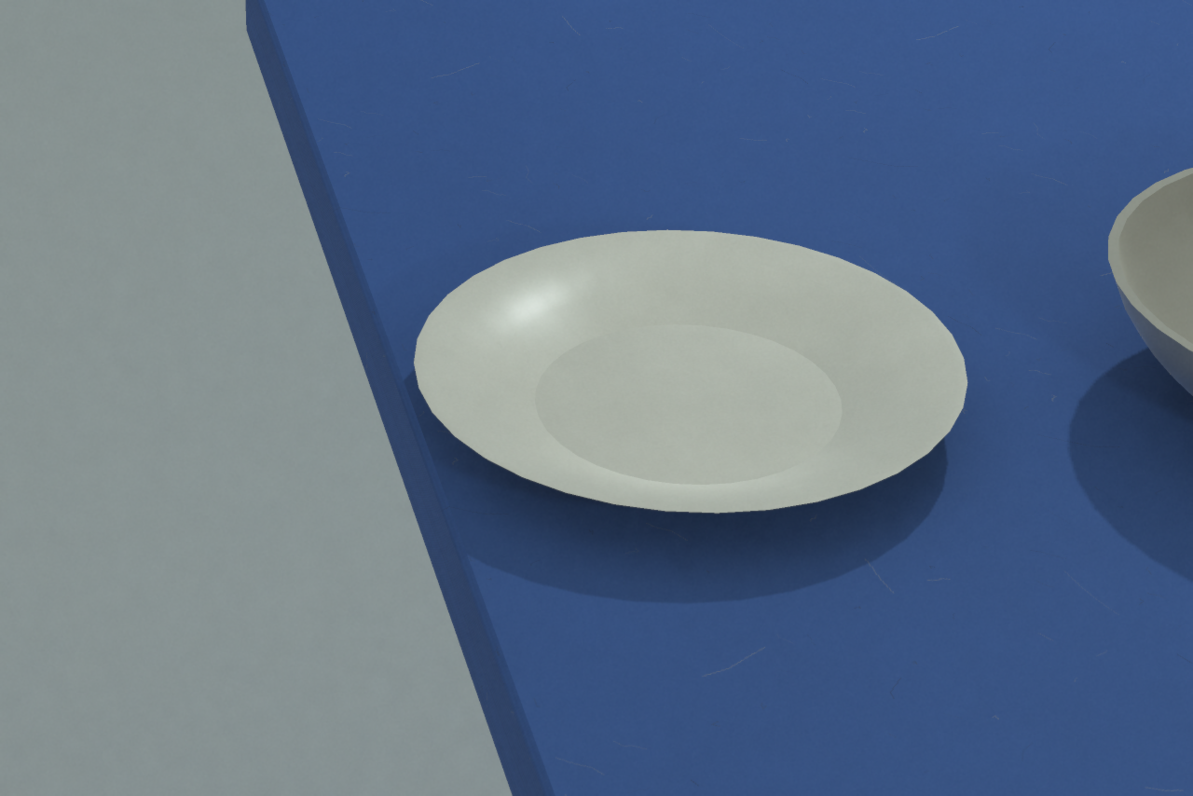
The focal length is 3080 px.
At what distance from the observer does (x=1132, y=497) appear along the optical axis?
840mm

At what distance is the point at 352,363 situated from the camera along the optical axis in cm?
211.8

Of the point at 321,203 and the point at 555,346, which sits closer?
the point at 555,346

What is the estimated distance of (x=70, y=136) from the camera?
240.2cm

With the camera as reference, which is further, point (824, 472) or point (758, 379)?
point (758, 379)

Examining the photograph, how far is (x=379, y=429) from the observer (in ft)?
6.72

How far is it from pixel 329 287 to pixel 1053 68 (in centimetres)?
118.8

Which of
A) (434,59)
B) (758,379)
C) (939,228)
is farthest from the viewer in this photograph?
(434,59)

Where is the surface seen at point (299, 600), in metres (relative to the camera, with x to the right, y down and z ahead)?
(-0.181, 0.123, 1.876)

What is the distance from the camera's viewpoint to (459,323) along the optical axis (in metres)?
0.88

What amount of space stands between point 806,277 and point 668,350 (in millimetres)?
50

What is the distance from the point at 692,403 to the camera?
2.846ft

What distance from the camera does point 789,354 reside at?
892mm

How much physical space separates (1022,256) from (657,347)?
5.25 inches

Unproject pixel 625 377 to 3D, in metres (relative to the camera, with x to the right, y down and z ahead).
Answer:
(0.008, -0.006, 0.878)

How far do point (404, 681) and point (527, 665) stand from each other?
1.05 m

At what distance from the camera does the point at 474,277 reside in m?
0.90

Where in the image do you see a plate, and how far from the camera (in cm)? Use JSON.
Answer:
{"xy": [691, 371], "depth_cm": 88.2}
